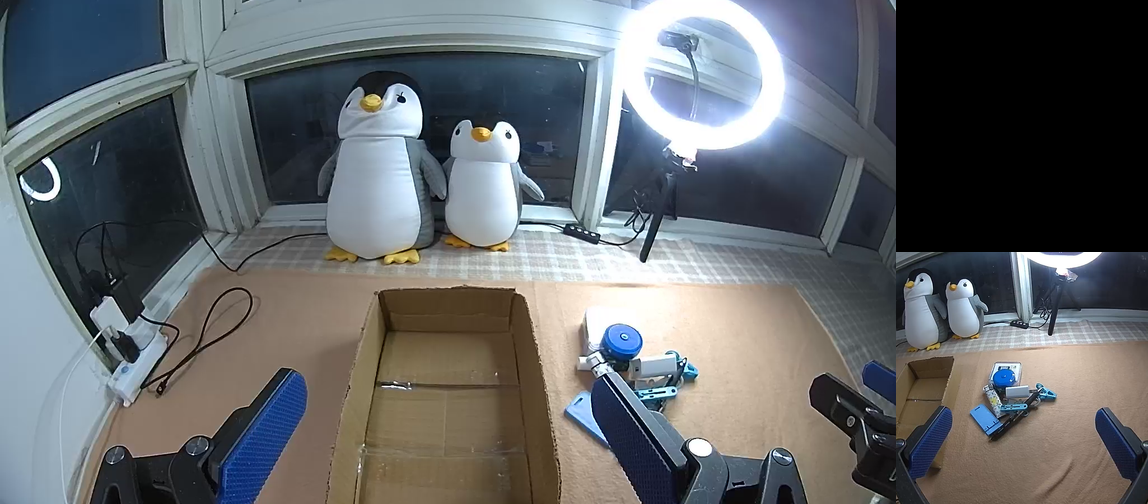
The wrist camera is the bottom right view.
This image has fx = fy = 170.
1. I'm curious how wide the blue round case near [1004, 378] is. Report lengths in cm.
The real width of the blue round case near [1004, 378] is roughly 5 cm.
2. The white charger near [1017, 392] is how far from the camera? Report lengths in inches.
From the lens, the white charger near [1017, 392] is about 13 in away.
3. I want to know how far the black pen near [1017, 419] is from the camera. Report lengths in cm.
From where the picture was taken, the black pen near [1017, 419] is about 33 cm away.
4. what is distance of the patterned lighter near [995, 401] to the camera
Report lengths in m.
In this image, the depth of the patterned lighter near [995, 401] is roughly 0.35 m.
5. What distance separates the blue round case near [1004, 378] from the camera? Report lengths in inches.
Relative to the camera, the blue round case near [1004, 378] sits at a depth of 14 in.
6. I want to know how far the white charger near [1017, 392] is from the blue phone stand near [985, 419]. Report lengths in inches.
Taking depth into account, the white charger near [1017, 392] and the blue phone stand near [985, 419] are 3 in apart.
